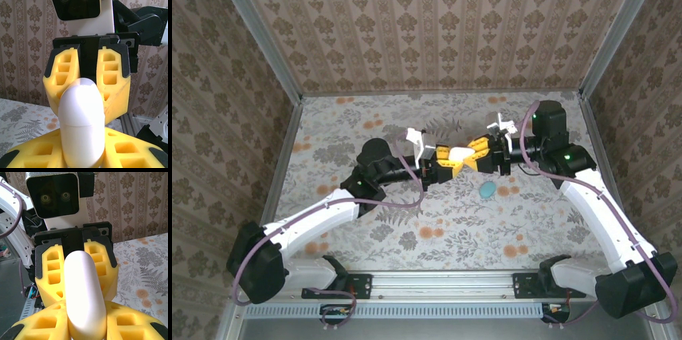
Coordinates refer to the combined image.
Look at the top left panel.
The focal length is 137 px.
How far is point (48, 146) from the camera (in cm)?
7.1
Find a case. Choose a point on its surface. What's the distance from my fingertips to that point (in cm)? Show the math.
Where the fingertips would meet: at (83, 134), depth ≈ 9.4 cm
Case: at (81, 118), depth ≈ 5.7 cm
Ahead = object depth - fingertip depth = 5.7 - 9.4 = -3.7 cm
Right of the fingertips ≈ -0.1 cm
Down from the fingertips ≈ -2.0 cm
Total distance = √(ahead² + right² + down²) = √((-3.7)² + (-0.1)² + (-2.0)²) = 4.2 cm
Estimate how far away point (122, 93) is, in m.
0.10
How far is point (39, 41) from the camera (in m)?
0.65
